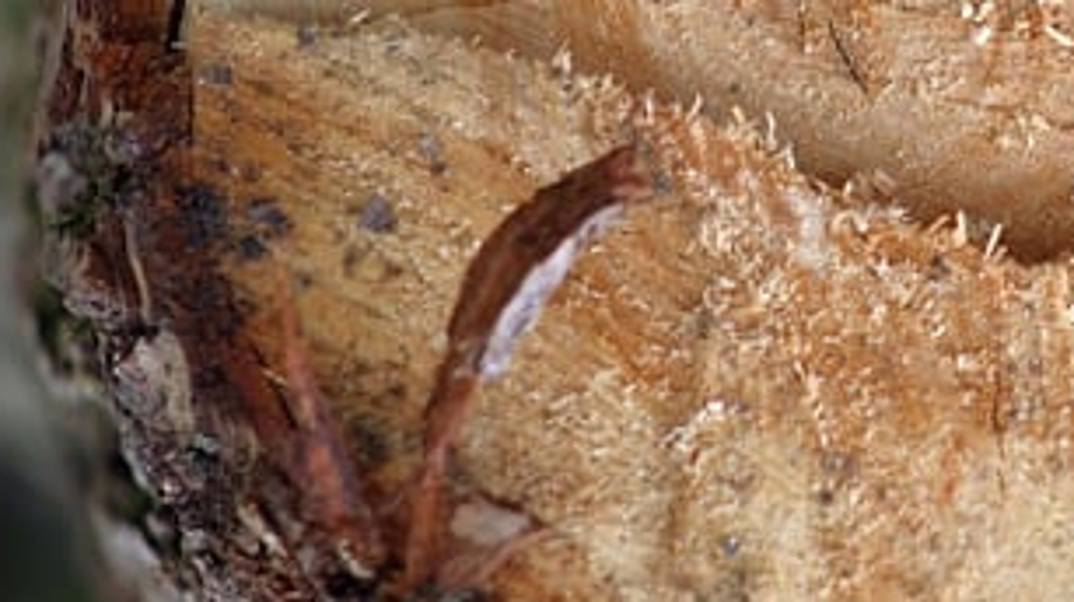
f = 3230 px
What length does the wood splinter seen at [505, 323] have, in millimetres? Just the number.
50
